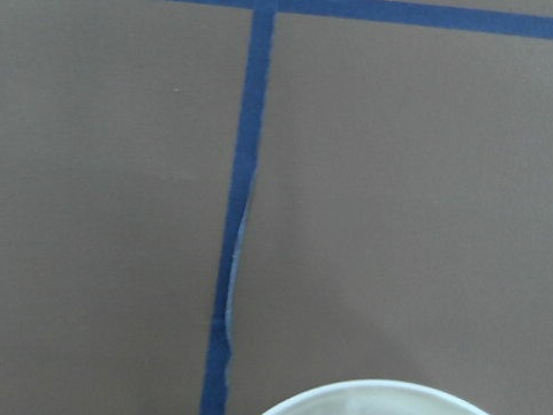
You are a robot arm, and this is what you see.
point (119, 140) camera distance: 0.226 m.
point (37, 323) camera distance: 0.216 m.
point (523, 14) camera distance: 0.225 m.
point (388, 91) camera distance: 0.223 m.
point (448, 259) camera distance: 0.212 m.
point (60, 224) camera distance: 0.222 m.
